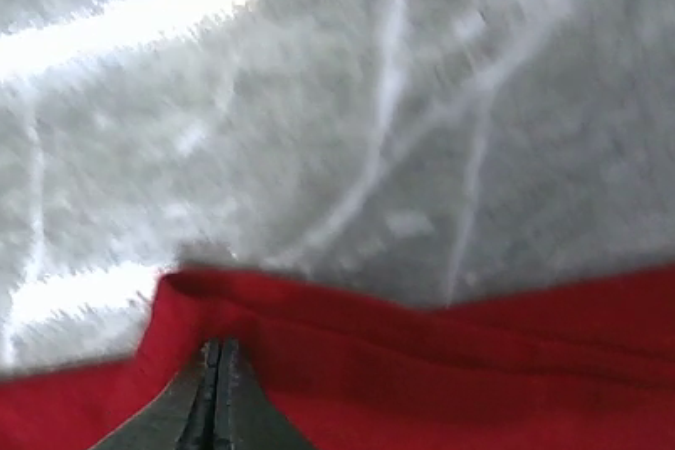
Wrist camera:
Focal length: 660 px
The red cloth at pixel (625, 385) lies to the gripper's right.
